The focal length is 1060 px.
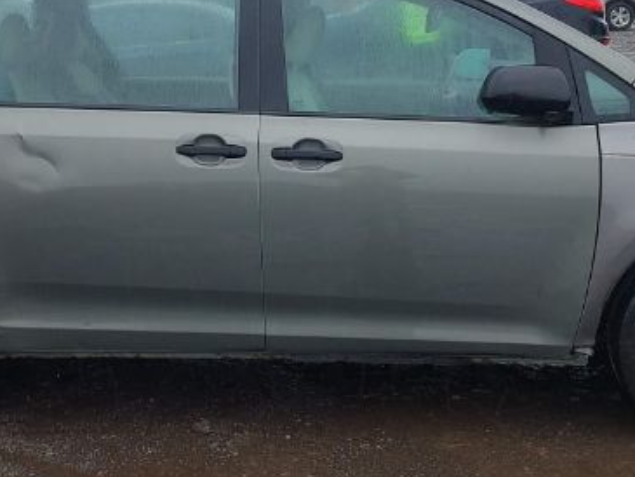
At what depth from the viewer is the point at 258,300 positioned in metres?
3.84

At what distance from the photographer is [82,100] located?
12.5ft

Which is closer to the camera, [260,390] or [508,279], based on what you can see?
[508,279]

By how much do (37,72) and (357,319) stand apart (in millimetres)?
1494

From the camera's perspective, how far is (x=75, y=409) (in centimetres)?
434

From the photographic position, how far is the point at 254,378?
4.66m

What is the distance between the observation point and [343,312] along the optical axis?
3.85 meters

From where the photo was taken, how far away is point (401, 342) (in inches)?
152

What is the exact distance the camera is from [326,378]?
4.66m

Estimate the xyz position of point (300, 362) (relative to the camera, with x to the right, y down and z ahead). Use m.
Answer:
(-0.08, 0.57, 4.91)

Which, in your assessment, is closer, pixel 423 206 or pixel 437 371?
pixel 423 206

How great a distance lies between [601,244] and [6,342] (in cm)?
220

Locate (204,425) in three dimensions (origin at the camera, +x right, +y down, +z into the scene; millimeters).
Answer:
(-447, 731, 4173)

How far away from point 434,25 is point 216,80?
0.82 metres

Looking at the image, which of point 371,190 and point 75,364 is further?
point 75,364

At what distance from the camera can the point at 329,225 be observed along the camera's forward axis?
12.3 ft

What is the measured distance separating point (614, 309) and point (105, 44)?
211 cm

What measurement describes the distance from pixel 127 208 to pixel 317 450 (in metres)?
1.13

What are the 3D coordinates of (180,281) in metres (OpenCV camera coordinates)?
(-0.50, 0.15, 3.82)

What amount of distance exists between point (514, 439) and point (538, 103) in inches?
50.1

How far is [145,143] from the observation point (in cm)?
373
